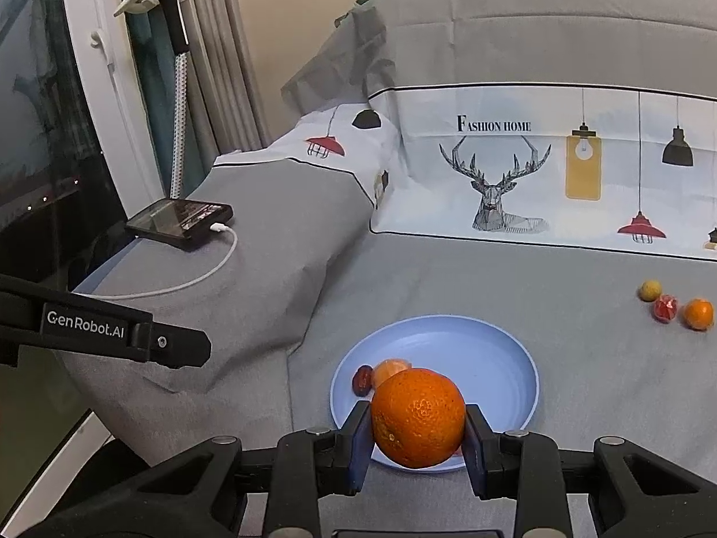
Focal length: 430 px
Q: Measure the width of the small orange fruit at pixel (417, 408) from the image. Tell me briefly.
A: 2.8 centimetres or so.
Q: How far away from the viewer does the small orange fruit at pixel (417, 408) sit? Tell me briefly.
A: Somewhere near 12.5 centimetres.
